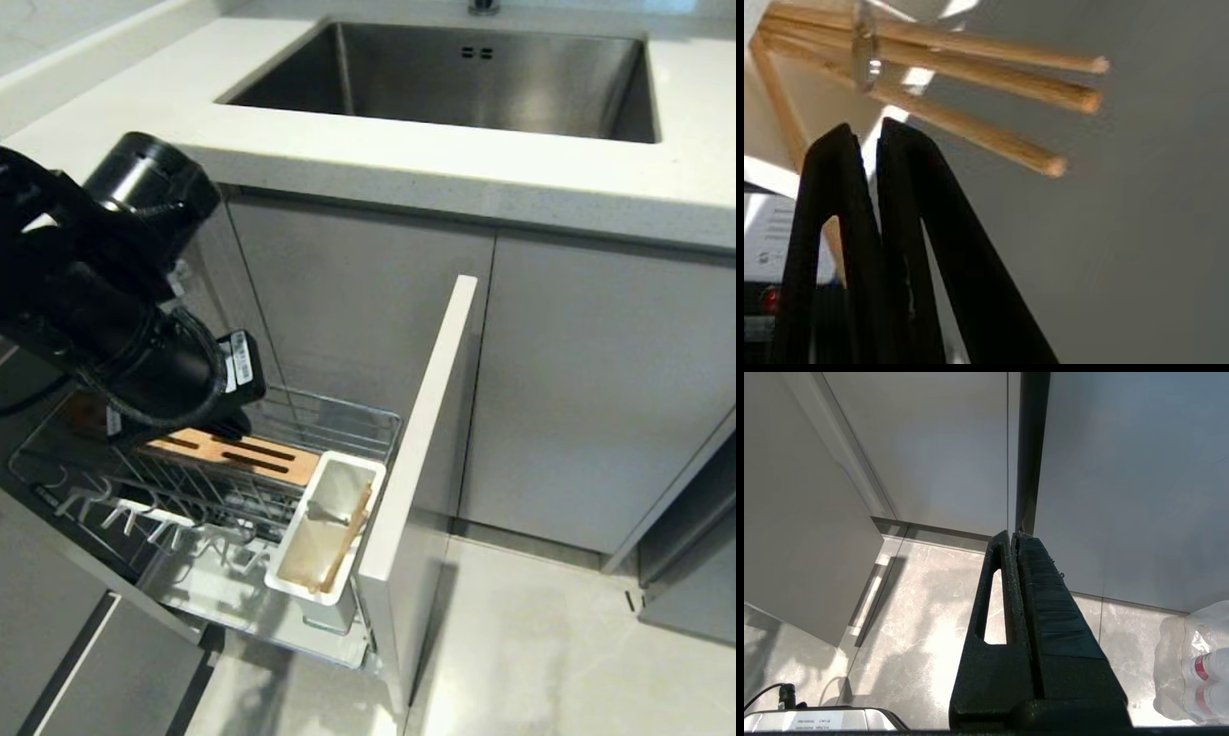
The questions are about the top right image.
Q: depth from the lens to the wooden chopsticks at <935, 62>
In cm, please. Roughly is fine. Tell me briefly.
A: I'd estimate 27 centimeters.
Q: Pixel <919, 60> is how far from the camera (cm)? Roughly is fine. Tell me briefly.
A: Depth: 28 centimeters.
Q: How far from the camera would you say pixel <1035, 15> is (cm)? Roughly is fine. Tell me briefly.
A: About 33 centimeters from the camera.
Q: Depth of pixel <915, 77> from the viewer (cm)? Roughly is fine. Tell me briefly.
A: About 29 centimeters.
